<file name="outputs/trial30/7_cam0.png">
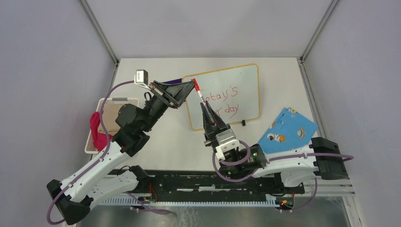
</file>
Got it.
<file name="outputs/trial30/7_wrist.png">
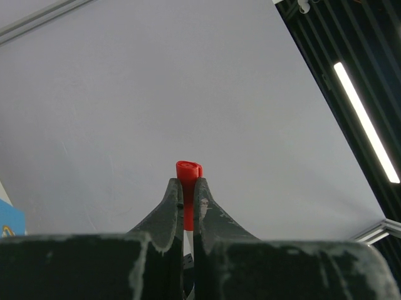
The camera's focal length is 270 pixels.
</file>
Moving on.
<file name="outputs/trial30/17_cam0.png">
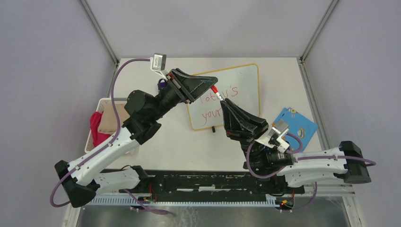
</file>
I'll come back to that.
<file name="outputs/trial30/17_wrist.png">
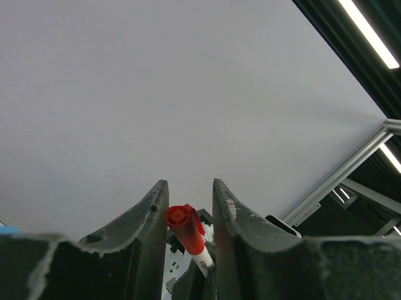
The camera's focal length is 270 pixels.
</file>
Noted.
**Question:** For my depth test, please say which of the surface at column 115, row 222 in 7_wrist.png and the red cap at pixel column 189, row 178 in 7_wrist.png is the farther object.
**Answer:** surface at column 115, row 222 in 7_wrist.png

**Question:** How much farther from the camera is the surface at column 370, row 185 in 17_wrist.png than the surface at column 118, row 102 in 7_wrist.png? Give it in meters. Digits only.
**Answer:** 3.819

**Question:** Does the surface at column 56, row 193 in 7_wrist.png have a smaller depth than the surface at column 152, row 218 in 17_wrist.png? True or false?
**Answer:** false

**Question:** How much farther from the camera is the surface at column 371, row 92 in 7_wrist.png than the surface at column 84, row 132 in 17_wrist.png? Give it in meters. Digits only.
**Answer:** 1.497

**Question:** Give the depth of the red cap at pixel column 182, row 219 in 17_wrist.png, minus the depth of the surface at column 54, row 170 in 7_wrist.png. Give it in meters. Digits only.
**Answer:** -0.654

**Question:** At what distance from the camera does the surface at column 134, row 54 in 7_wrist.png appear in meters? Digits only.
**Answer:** 0.805

